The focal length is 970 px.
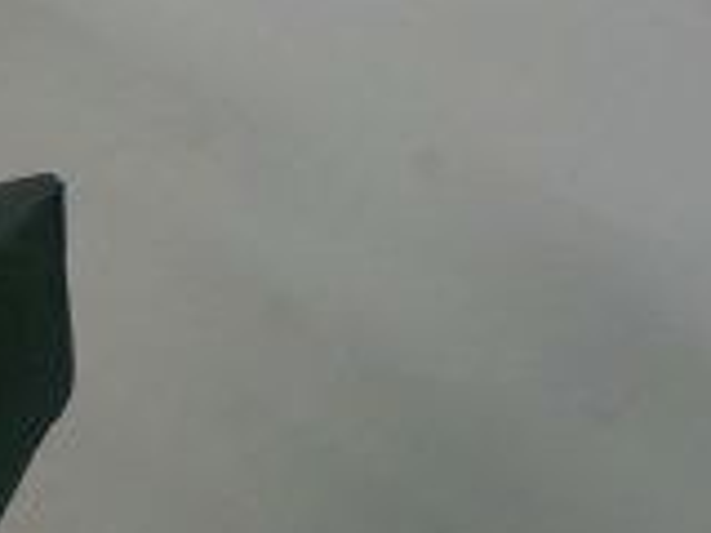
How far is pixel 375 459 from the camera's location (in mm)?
162

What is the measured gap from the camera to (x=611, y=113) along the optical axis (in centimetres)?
19.2

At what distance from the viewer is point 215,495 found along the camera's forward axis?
0.524ft

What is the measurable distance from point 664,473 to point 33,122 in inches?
5.26

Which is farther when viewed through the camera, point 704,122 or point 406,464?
point 704,122

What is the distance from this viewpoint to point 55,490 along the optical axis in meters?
0.160

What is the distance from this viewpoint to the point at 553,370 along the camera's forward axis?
0.554 ft

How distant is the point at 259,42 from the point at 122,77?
2.9 cm

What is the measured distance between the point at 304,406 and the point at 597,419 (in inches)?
1.94

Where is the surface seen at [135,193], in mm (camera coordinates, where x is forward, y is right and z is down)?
(183, -42, -14)

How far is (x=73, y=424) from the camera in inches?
6.47

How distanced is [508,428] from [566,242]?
0.123 ft

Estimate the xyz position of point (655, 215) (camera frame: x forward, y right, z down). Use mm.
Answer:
(182, 56, -10)

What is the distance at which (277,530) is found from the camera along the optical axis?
15.7cm

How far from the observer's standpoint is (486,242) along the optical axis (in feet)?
0.590

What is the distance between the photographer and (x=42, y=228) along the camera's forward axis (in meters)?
0.092

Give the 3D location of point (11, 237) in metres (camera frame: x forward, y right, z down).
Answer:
(0.085, -0.030, -0.003)

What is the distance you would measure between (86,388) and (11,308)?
8.5 cm

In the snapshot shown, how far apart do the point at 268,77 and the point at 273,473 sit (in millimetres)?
80

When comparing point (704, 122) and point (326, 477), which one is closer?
point (326, 477)
